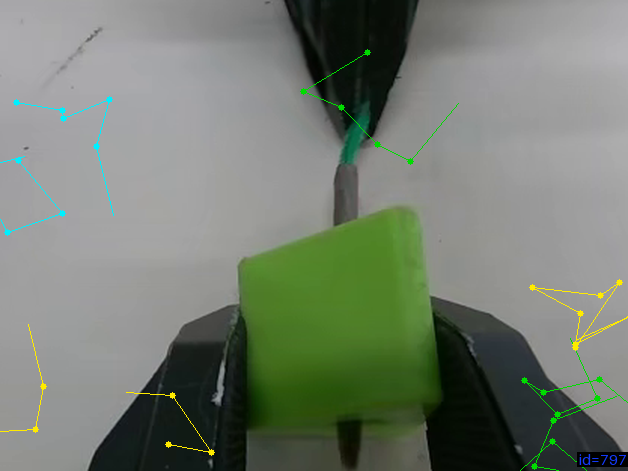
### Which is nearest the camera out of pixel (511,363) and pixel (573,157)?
pixel (511,363)

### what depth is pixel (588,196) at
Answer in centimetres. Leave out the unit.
12.2

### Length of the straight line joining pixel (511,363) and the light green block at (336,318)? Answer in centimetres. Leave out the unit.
2.3

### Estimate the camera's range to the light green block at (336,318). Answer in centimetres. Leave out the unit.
8.2

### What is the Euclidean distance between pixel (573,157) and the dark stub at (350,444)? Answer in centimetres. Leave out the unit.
7.6

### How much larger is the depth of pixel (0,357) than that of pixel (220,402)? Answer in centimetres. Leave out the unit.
3.0

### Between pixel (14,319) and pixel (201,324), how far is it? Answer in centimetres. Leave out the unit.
3.9

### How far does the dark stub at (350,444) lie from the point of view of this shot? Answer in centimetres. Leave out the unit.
9.0

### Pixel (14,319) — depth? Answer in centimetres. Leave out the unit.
9.9

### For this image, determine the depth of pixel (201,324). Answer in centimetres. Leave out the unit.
8.5

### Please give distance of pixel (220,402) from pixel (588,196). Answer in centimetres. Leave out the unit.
9.0

